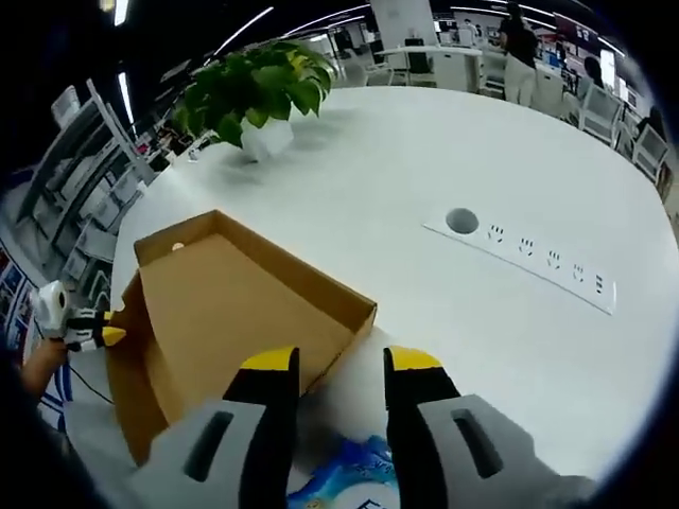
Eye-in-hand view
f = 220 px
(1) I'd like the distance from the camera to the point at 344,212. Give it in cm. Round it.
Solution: 30 centimetres
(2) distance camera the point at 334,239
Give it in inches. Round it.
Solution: 11 inches
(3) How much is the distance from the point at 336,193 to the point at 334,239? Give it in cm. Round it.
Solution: 9 centimetres
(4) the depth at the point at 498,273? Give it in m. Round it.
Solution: 0.19 metres
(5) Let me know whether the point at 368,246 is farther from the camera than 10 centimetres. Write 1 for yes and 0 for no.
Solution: 1
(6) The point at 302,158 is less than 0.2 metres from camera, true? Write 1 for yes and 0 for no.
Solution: 0
